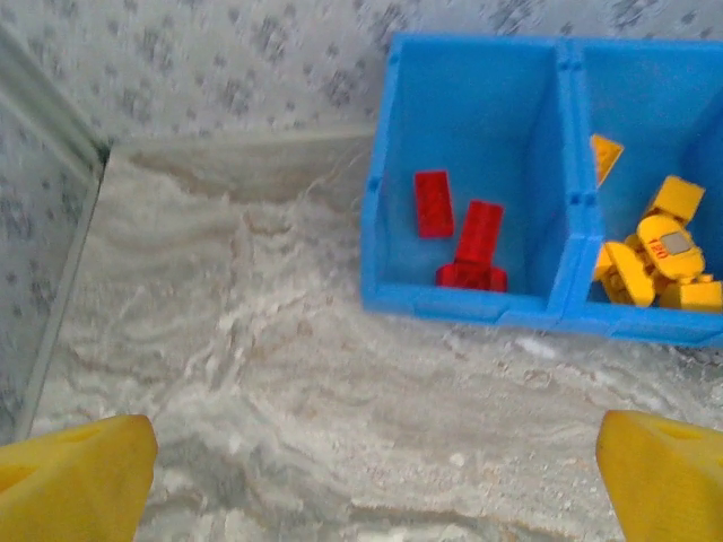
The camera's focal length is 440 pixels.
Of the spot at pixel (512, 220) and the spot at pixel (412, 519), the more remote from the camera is the spot at pixel (512, 220).
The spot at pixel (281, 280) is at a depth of 0.421 m.
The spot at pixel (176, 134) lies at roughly 0.533 m from the camera.
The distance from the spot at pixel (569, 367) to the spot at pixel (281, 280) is 0.265 m.
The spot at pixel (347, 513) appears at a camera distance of 0.329 m.
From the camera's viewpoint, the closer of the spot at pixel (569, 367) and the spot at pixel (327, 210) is the spot at pixel (569, 367).
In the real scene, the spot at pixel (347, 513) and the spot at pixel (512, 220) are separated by 0.294 m, point to point.
